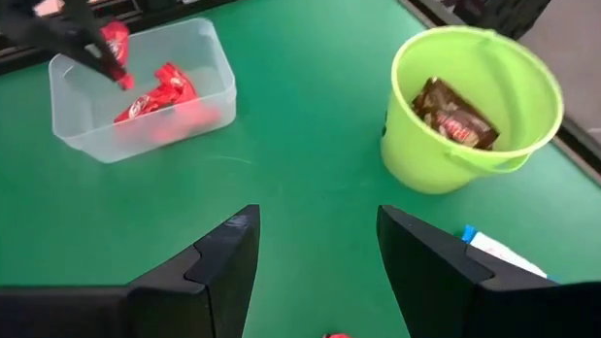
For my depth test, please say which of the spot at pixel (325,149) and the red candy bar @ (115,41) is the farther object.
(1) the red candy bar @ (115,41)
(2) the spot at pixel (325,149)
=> 2
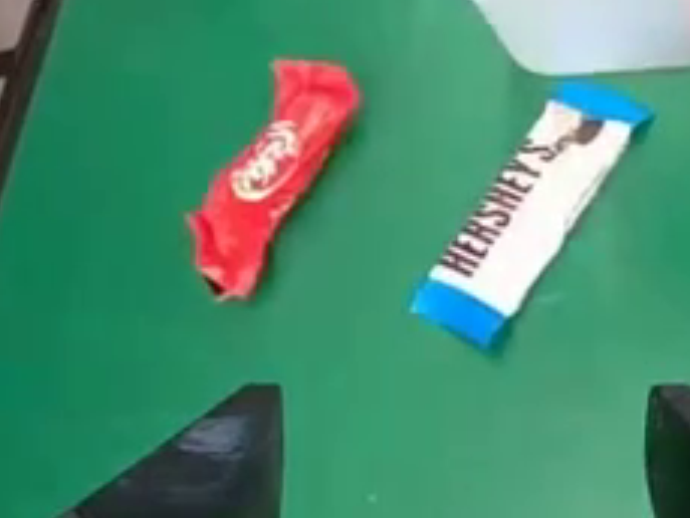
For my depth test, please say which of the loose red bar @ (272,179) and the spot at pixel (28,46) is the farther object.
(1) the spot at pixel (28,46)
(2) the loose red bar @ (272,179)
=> 1
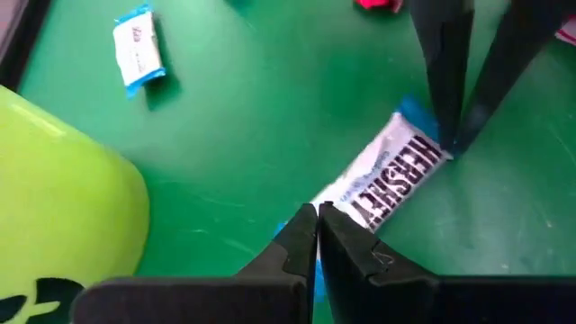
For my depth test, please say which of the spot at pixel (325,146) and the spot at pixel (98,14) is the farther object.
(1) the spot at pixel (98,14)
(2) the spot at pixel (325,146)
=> 1
